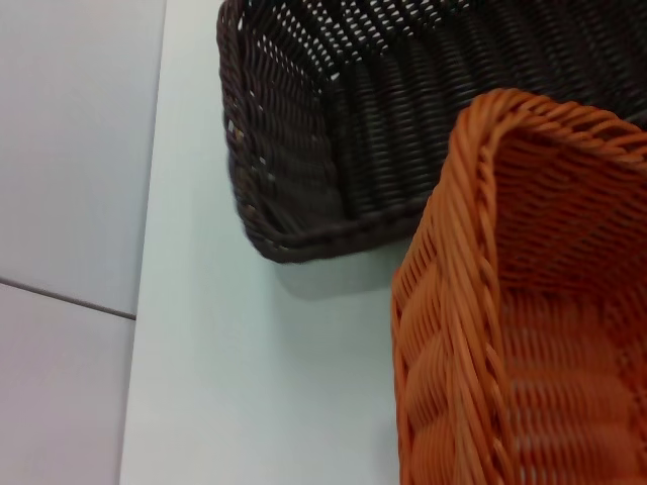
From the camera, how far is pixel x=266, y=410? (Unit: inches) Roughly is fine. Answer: about 16 inches
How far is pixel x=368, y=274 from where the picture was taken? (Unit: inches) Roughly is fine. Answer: about 16 inches
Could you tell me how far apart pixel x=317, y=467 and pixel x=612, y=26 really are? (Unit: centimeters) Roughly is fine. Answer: about 34 centimeters
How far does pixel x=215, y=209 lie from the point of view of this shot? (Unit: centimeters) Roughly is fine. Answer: about 48 centimeters
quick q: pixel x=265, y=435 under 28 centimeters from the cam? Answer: no
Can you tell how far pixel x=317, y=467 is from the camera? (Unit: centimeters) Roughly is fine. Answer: about 38 centimeters
